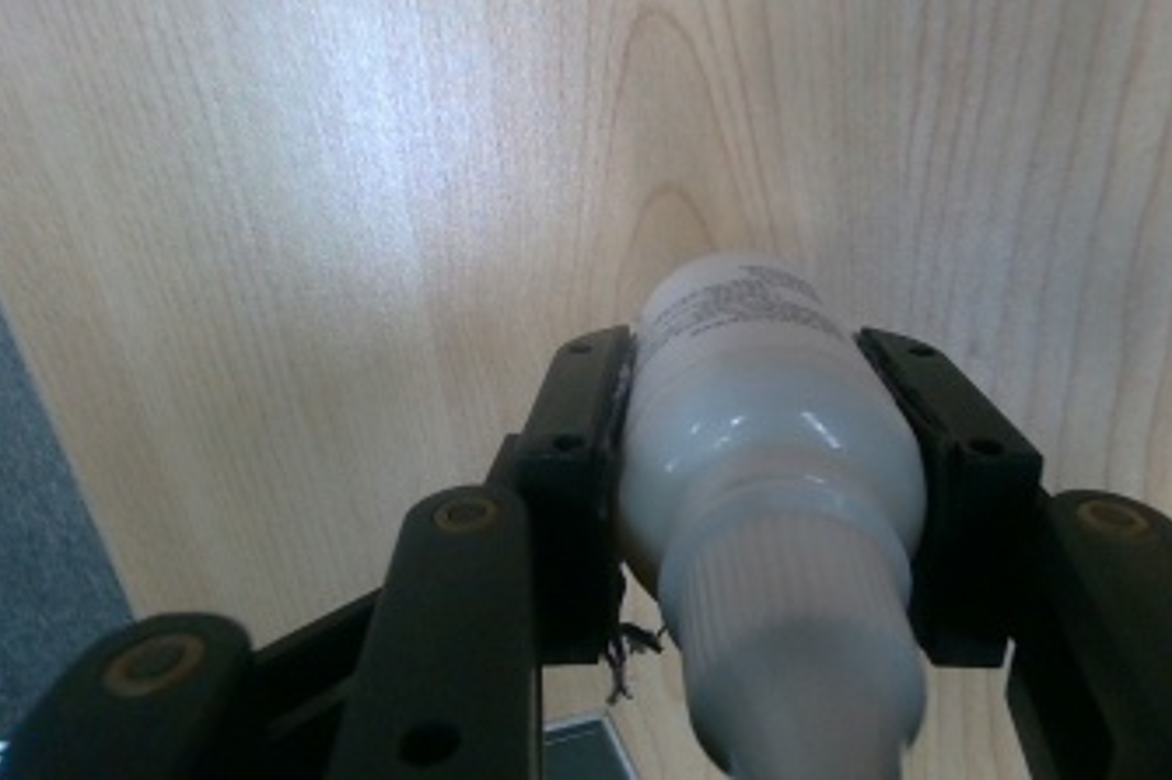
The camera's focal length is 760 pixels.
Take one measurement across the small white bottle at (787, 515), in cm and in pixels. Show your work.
Actual span ≈ 3.1 cm
Edge pixels: (620, 515), (921, 515)
Span in the image = 921 - 620 = 301 px
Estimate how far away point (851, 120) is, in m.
0.135
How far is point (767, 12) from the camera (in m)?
0.127
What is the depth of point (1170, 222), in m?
0.144
